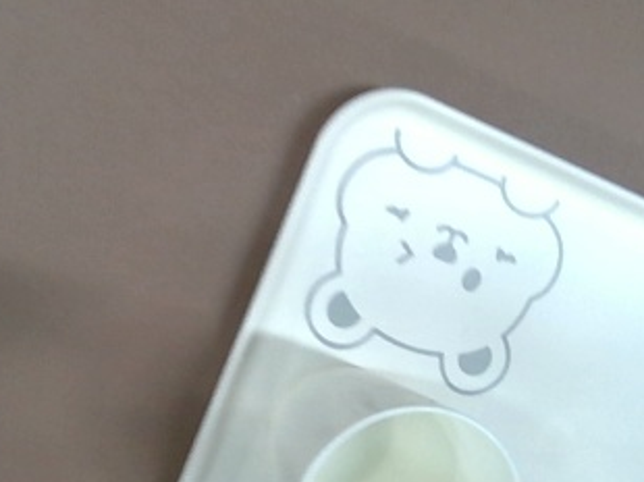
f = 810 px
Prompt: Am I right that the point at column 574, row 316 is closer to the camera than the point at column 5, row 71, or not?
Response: no

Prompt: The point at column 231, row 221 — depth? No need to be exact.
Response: 31 cm

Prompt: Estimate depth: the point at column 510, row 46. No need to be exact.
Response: 33 cm

